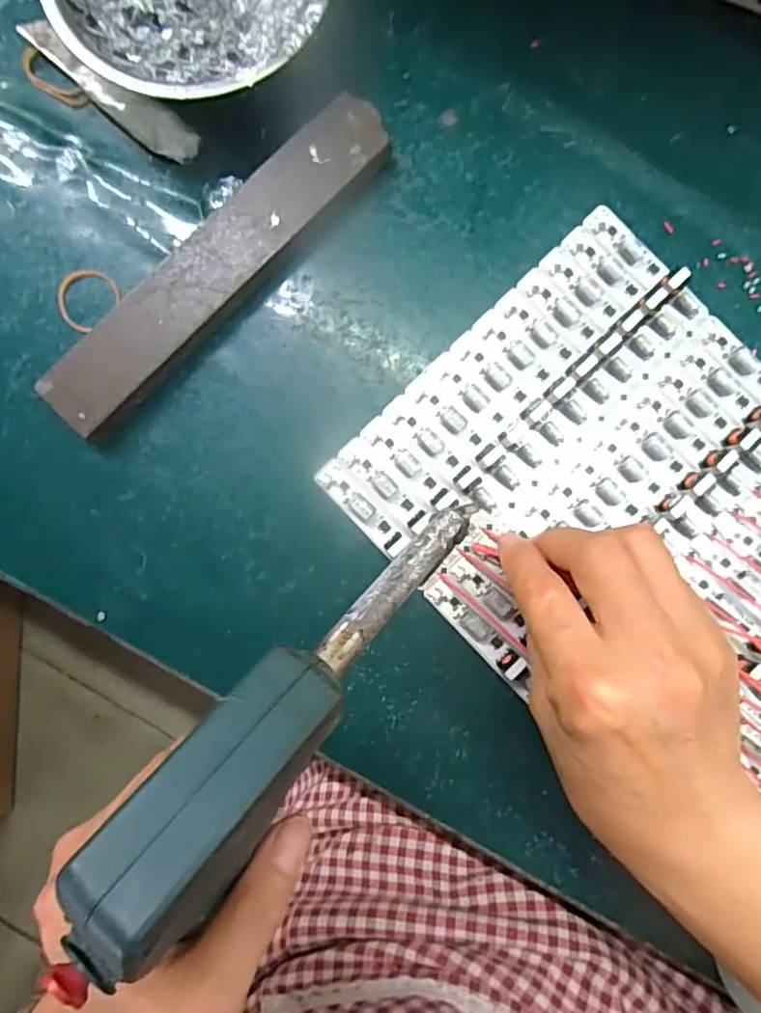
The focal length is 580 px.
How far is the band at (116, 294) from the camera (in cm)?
28.4
